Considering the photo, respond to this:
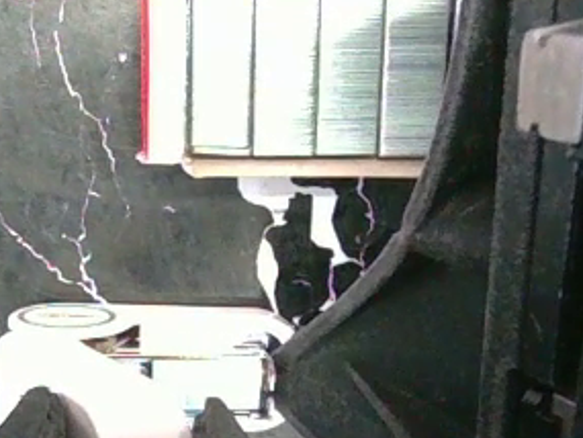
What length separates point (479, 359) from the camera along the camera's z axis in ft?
0.42

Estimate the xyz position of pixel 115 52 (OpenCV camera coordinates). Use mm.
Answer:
(-37, -35, 185)

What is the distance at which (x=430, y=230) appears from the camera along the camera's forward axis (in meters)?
0.12

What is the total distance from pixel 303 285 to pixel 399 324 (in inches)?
2.41

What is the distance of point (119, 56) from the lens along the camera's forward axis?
0.19 metres

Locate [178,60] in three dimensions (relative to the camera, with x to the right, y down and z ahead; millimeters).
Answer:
(-22, -31, 174)

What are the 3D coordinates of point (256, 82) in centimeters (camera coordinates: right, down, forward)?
(-0.8, -2.7, 18.4)

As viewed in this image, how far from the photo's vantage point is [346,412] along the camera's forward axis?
0.17 meters

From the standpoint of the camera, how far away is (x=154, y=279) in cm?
19.8

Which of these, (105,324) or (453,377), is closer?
(453,377)

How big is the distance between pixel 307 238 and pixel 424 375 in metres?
0.06

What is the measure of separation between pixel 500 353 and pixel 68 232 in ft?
0.37

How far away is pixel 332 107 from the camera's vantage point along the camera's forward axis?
0.19 metres

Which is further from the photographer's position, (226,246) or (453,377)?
(226,246)

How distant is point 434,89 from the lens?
0.618ft

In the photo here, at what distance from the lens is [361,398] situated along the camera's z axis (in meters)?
0.16

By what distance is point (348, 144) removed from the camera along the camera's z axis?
0.19 metres

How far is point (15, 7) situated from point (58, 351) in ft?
0.24

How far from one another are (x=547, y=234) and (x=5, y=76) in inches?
4.96

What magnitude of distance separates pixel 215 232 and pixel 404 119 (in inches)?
1.81
